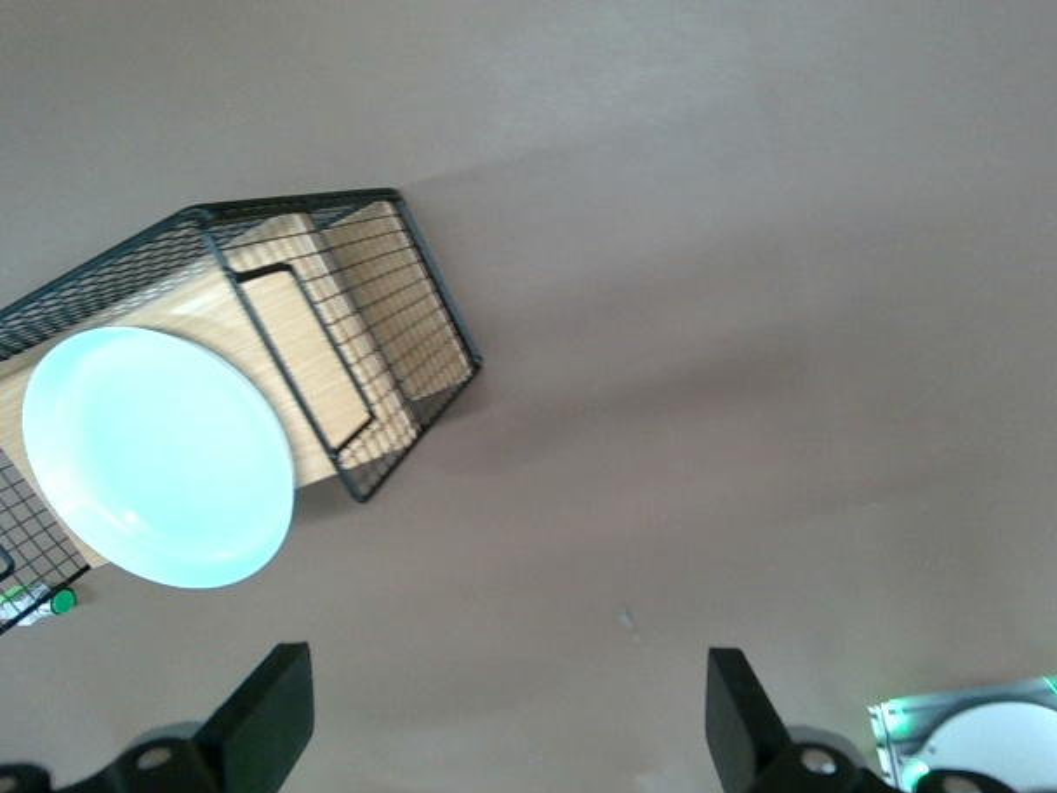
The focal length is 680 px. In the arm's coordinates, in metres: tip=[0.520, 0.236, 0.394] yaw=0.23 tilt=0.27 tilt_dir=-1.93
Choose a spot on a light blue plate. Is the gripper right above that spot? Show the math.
Light blue plate: at (159, 456)
Spot straight below the gripper: (618, 325)
Offset right in the picture ~ -0.299 m
Offset up in the picture ~ -0.061 m
Picture right, in the arm's axes = (cos(yaw), sin(yaw)) = (cos(0.23), sin(0.23)) = (0.974, 0.228)
Picture up, in the arm's axes = (-sin(yaw), cos(yaw)) = (-0.228, 0.974)
Move = offset right * picture right + offset up * picture up = -0.299 * (0.974, 0.228) + (-0.061) * (-0.228, 0.974) = (-0.277, -0.128) m
Target = tip + move = (0.520, 0.236) + (-0.277, -0.128) = (0.243, 0.108) m
Distance to move = sqrt((-0.277)**2 + (-0.128)**2) = 0.305 m
Lined up (within 0.02 m)? 0.305 >= 0.02, so no
